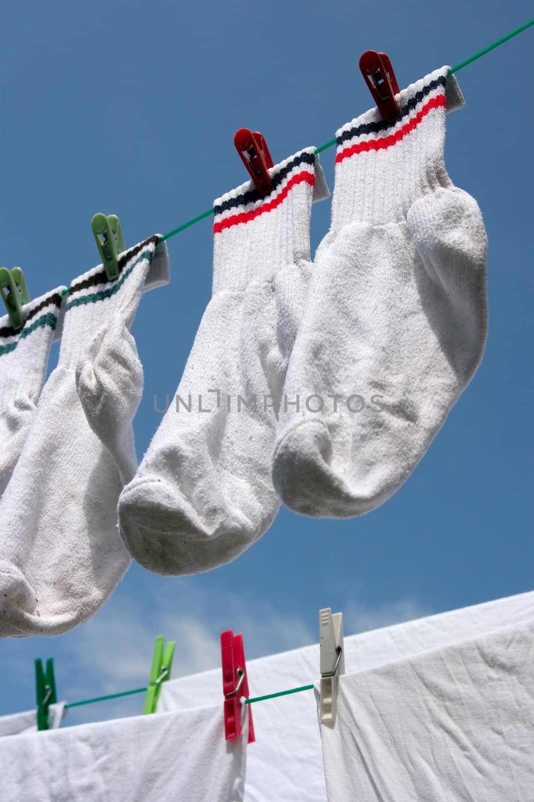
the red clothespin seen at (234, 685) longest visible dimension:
7.0 cm
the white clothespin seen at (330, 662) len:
7.4 cm
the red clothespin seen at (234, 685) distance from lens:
78.2 cm
